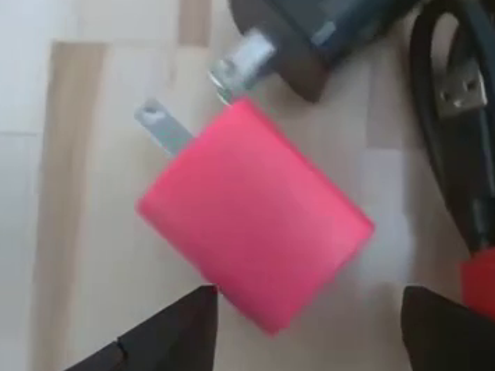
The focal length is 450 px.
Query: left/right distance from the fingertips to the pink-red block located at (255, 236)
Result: Something like 1.3 cm to the left.
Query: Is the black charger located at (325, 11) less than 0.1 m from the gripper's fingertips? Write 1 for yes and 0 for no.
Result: 1
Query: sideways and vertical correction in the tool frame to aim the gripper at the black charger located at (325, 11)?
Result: Go 0.1 cm to the right and 6.4 cm up.
